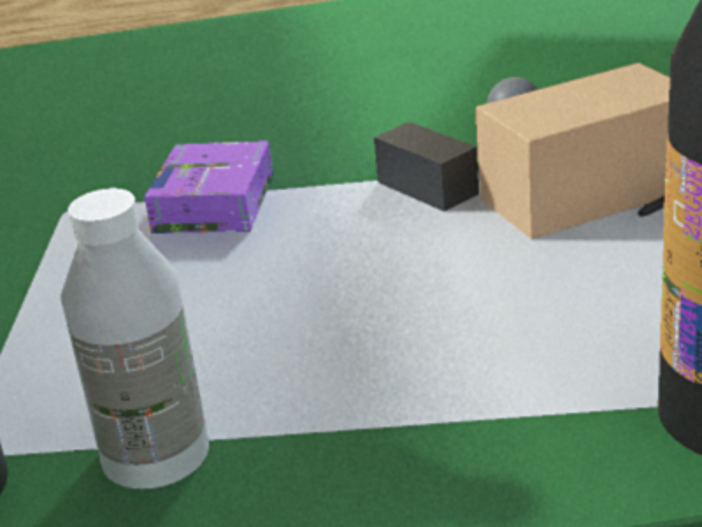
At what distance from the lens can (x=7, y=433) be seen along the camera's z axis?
2.005ft

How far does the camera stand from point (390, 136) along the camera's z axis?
0.806 metres

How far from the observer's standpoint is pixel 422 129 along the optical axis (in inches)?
31.92

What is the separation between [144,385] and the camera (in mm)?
533

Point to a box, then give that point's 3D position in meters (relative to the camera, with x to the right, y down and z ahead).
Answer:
(574, 150), at (0.140, -0.071, 0.717)

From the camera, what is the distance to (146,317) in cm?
51.8

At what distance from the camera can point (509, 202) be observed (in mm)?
748

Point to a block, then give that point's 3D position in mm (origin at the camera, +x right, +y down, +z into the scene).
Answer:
[427,166], at (52, -66, 772)

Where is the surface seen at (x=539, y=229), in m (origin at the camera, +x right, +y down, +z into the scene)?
(0.120, -0.022, 0.734)

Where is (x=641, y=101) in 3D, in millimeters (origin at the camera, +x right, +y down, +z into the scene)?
(186, -104, 735)

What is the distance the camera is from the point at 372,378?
62.4cm

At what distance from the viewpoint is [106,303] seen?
1.680 ft
